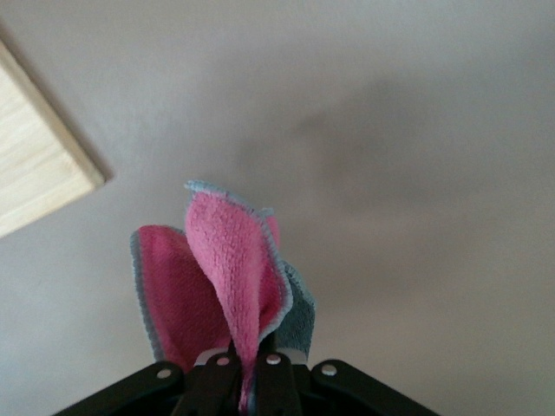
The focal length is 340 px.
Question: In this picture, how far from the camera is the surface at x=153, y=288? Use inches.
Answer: roughly 6.5 inches

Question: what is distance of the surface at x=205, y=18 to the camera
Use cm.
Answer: roughly 23.0 centimeters

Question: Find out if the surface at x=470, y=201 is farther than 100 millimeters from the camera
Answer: yes

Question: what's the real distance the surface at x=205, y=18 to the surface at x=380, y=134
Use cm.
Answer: roughly 14.8 centimeters

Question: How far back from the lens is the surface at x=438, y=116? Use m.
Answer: roughly 0.234 meters

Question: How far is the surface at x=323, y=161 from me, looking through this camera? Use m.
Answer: roughly 0.264 meters

